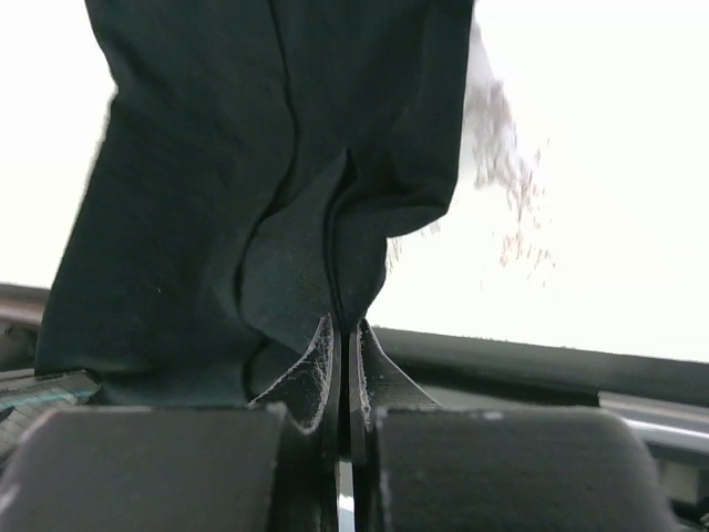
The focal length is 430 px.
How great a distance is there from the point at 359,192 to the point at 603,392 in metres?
0.158

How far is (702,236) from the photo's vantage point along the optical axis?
0.171 m

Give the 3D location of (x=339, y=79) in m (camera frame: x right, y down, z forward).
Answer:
(-0.006, -0.090, 0.208)

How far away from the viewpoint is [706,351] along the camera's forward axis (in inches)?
7.35

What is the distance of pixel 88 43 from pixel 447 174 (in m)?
0.244

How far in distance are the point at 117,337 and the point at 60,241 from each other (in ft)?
0.648

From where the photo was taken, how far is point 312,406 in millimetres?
76

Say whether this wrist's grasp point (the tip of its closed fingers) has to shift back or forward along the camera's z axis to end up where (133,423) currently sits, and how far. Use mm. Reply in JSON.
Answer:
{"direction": "back", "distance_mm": 116}

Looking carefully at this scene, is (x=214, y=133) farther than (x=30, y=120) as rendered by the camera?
No

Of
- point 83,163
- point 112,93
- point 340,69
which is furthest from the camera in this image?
point 83,163

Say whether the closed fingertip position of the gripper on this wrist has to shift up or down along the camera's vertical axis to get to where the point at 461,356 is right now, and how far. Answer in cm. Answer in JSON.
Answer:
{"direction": "down", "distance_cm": 2.9}

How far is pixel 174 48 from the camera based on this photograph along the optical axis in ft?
0.792

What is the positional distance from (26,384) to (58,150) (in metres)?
0.200

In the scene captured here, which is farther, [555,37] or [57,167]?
[57,167]

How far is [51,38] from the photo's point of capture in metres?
0.284

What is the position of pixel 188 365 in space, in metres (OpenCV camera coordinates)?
(-0.094, 0.056, 0.247)

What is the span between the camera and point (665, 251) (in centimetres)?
17.9

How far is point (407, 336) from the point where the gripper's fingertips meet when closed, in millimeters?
112

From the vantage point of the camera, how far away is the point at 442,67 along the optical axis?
18.3 centimetres

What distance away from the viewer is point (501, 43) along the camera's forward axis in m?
0.176

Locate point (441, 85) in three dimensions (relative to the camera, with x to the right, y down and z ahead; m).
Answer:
(0.038, -0.078, 0.185)

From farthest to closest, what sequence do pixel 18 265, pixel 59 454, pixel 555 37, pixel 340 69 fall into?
pixel 18 265 → pixel 340 69 → pixel 555 37 → pixel 59 454

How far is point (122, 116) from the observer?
262 millimetres

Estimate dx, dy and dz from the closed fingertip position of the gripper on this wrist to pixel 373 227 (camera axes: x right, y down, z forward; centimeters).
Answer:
(1.2, -4.0, 6.3)

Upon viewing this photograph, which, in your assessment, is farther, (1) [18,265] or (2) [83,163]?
(1) [18,265]

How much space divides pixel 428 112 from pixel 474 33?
3.6 centimetres

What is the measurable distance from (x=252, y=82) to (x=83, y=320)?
0.510 ft
